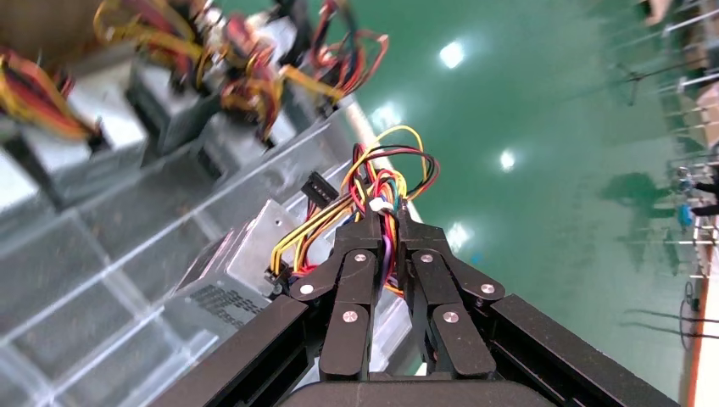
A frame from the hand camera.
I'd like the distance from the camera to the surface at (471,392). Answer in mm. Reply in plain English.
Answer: Approximately 66 mm.
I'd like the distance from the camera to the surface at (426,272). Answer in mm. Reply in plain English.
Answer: Approximately 109 mm.
